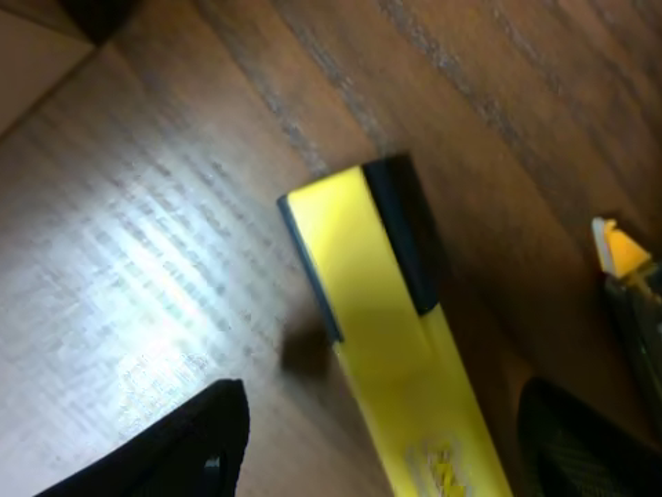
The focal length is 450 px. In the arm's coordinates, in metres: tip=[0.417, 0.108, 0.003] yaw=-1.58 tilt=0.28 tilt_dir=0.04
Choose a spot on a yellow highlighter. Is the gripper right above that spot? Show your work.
Yellow highlighter: pixel (384, 332)
Going straight down, the gripper lands at: (378, 411)
Gap right in the picture ≈ 0.001 m
Gap up in the picture ≈ 0.018 m
Picture right, in the arm's axes = (cos(yaw), sin(yaw)) = (cos(-1.58), sin(-1.58)) = (-0.009, -1.000)
Picture up, in the arm's axes = (-sin(yaw), cos(yaw)) = (1.000, -0.009)
Move = gap right * picture right + gap up * picture up = 0.001 * (-0.009, -1.000) + 0.018 * (1.000, -0.009) = (0.018, -0.001) m
Target = tip + move = (0.417, 0.108) + (0.018, -0.001) = (0.435, 0.107) m
Length of the move = sqrt(0.018^2 + (-0.001)^2) = 0.018 m
Lined up (within 0.02 m)? 0.018 < 0.02, so yes
